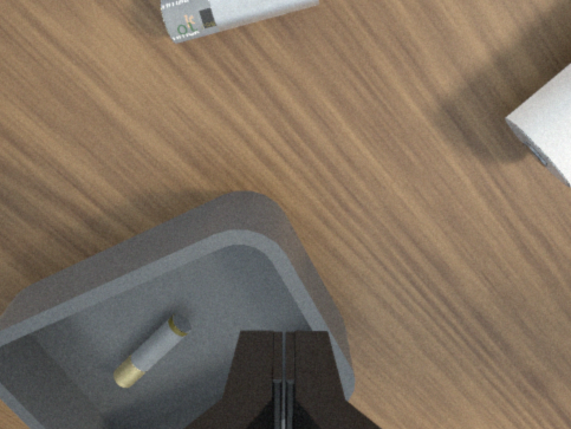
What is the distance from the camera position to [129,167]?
8.20 inches

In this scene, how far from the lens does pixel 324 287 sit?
0.756 ft

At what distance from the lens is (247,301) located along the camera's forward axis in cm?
23.4

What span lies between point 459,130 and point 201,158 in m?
0.099

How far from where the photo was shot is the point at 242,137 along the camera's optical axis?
204mm

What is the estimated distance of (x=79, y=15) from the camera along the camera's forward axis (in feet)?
0.602

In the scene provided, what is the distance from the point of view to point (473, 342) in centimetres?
24.9

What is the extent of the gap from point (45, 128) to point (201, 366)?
0.126 m

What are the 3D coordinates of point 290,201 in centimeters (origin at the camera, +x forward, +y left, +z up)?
(21.6, -0.2, 0.5)

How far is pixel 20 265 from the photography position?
0.227 m

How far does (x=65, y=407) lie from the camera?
241 mm

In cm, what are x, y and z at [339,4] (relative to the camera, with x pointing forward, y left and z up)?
(18.3, -1.9, 7.2)

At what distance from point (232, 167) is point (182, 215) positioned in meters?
0.029
